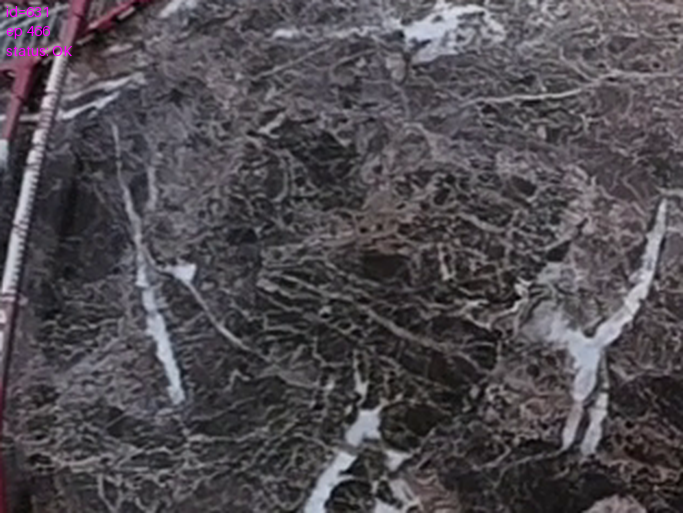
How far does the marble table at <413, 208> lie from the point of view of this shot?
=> ~8.2 inches
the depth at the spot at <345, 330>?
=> ~7.9 inches
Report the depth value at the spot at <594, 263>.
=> ~7.2 inches
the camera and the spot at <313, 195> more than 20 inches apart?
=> nope
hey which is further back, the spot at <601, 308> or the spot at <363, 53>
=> the spot at <363, 53>
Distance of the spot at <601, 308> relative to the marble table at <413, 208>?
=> ~2.4 inches
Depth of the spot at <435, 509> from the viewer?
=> ~6.7 inches
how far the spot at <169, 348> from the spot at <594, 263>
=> ~4.9 inches
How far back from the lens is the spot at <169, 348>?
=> ~8.6 inches
